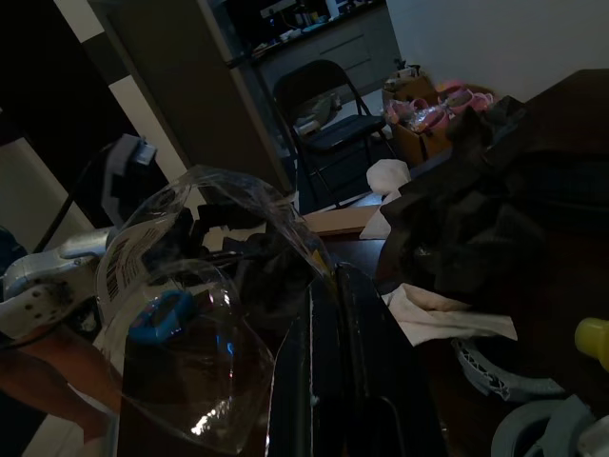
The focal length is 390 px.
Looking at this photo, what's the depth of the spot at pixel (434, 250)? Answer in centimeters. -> 26.5 centimeters.
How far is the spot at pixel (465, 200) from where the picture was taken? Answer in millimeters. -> 284 millimeters.
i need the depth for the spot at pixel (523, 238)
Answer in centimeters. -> 25.8 centimeters.
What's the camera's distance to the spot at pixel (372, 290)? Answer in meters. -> 0.087 meters.
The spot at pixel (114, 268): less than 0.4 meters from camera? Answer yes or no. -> Yes.
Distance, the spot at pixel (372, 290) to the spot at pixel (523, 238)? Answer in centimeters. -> 21.6 centimeters.
